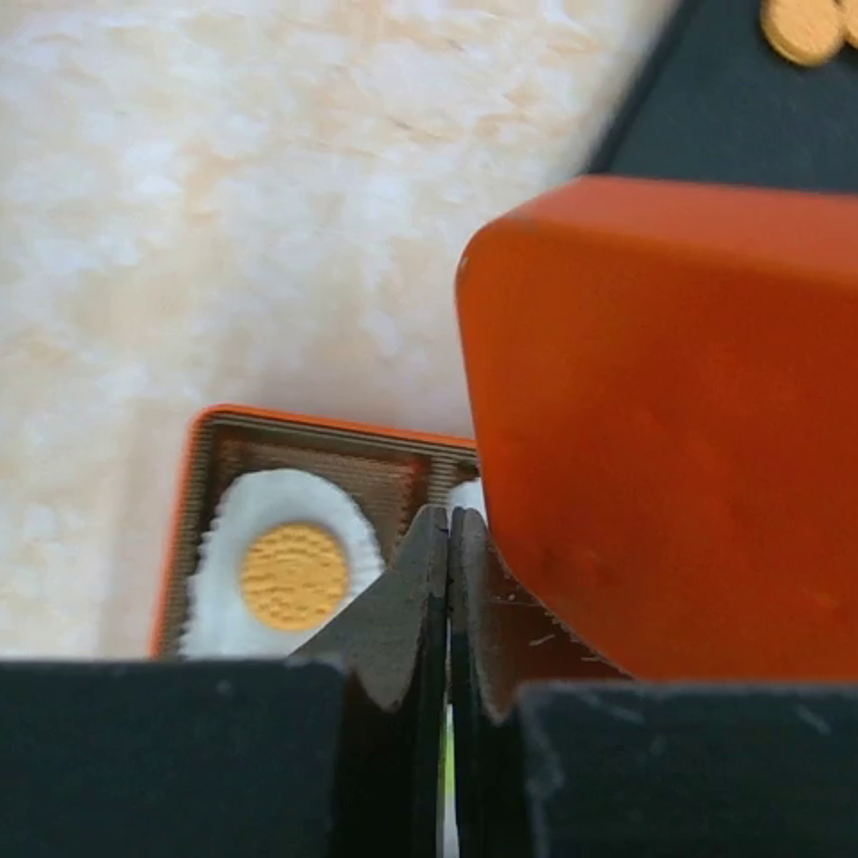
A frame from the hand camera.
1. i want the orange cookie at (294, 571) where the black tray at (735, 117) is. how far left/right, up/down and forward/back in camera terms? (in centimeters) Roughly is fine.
right: 23; up: 24; forward: 9
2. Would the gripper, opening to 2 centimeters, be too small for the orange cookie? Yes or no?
yes
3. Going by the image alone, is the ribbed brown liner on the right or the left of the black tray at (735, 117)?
left
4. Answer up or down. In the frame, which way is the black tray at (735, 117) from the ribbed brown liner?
up
